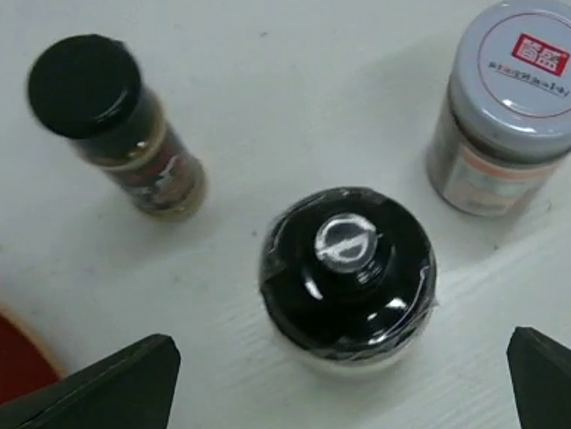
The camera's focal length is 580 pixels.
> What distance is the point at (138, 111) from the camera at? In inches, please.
8.9 inches.
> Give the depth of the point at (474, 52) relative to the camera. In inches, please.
8.7 inches.
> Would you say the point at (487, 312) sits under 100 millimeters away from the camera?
No.
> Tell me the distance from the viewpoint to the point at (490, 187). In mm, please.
257 millimeters.
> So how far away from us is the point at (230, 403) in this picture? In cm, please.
28.2 centimeters.
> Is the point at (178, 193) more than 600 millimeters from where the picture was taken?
No.
